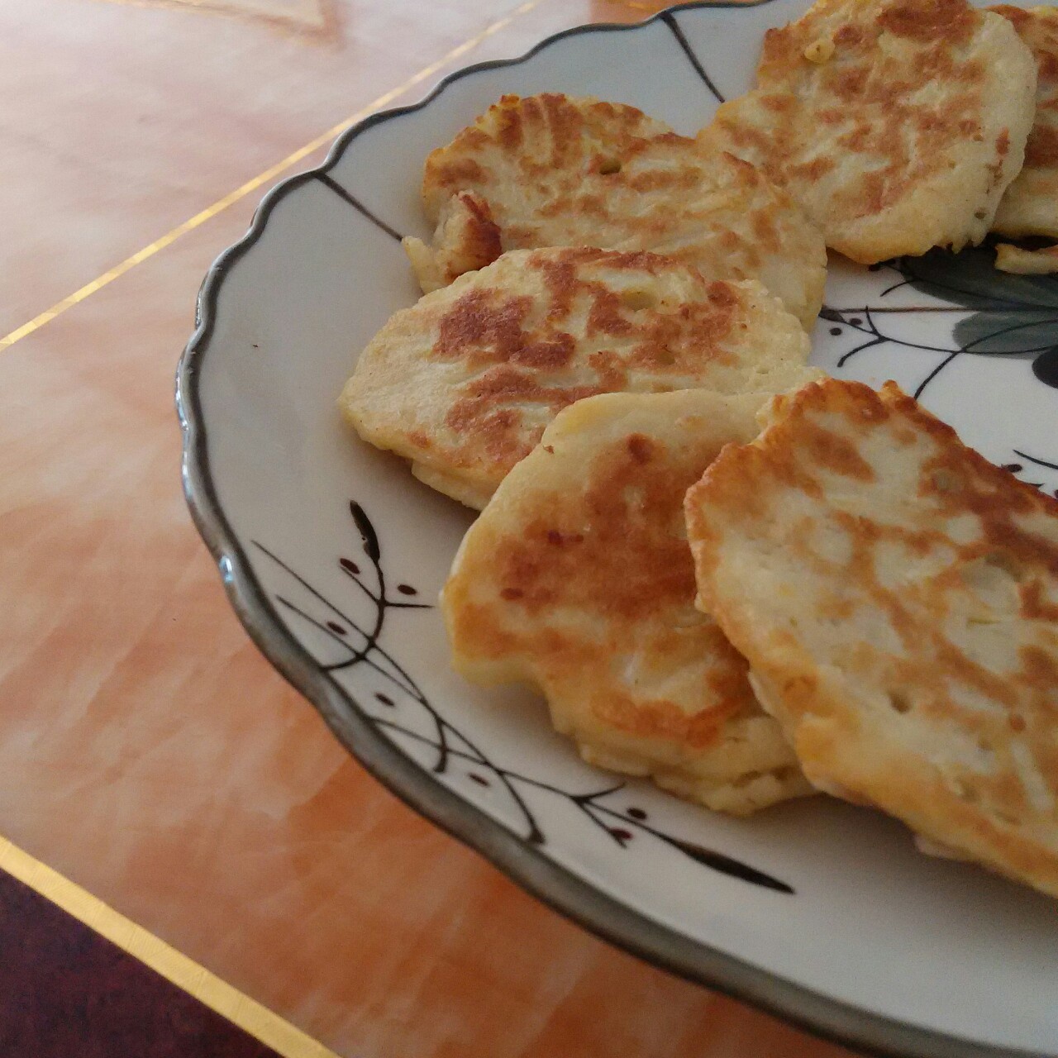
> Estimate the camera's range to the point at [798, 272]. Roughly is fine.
31 cm
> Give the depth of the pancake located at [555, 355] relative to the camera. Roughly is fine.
27 cm
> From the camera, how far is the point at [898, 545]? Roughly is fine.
23 cm
